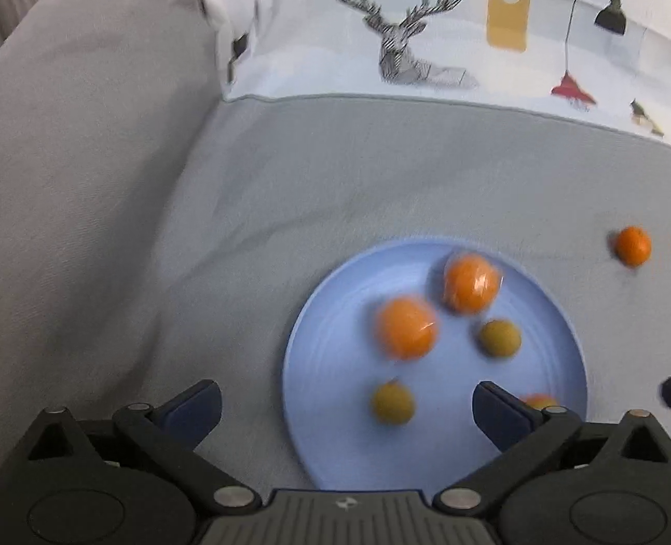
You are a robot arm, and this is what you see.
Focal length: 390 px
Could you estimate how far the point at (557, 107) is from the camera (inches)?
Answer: 16.1
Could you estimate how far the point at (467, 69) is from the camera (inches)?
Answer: 16.9
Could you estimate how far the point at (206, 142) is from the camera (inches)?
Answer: 13.3
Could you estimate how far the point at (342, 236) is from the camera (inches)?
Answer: 11.4
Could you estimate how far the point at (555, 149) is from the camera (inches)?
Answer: 14.3
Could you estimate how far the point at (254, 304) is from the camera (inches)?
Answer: 10.2
